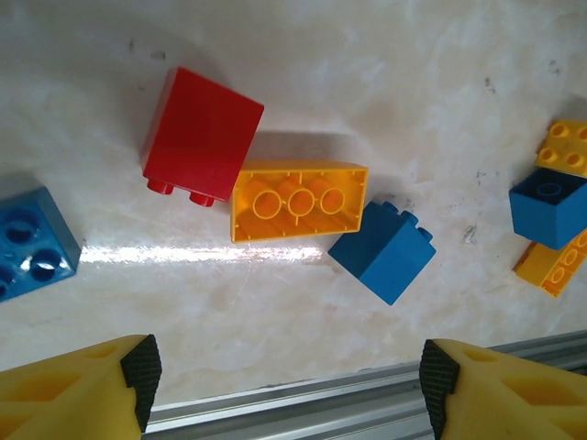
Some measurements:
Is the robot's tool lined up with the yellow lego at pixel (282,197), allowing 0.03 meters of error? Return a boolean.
true
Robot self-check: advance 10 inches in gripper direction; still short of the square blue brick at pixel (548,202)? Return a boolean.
false
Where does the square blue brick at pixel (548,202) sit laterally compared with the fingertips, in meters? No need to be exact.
right 0.16 meters
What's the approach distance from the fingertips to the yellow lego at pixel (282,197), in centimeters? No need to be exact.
8 centimeters
